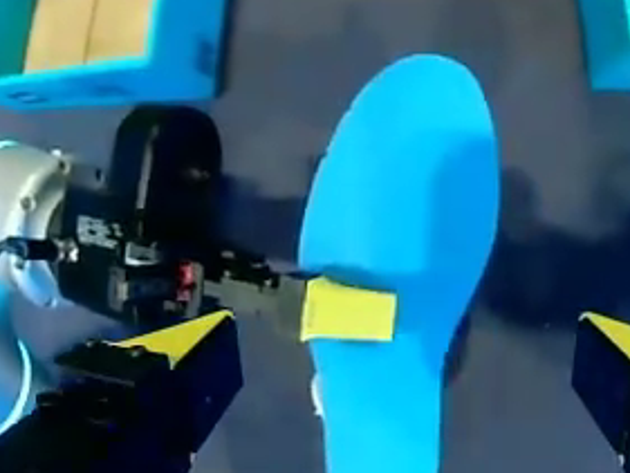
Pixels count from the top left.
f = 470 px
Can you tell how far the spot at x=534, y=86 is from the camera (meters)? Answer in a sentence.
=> The spot at x=534, y=86 sits 0.427m from the camera.
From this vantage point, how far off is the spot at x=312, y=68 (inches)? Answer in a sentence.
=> The camera is separated from the spot at x=312, y=68 by 19.2in.
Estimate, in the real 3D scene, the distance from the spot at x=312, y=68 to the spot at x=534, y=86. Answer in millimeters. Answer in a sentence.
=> The spot at x=312, y=68 and the spot at x=534, y=86 are 238mm apart.
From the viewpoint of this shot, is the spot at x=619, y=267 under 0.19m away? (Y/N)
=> N
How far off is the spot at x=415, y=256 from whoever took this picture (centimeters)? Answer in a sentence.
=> From the lens, the spot at x=415, y=256 is about 20.5cm away.
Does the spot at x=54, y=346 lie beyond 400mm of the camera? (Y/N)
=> Y
